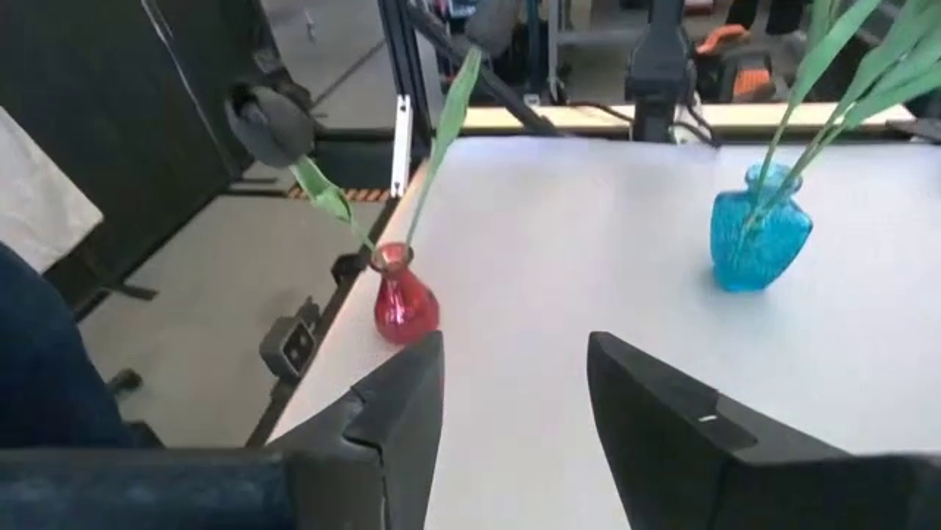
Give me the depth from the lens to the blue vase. About 44.6 cm
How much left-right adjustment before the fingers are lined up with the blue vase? Right by 26.0 cm
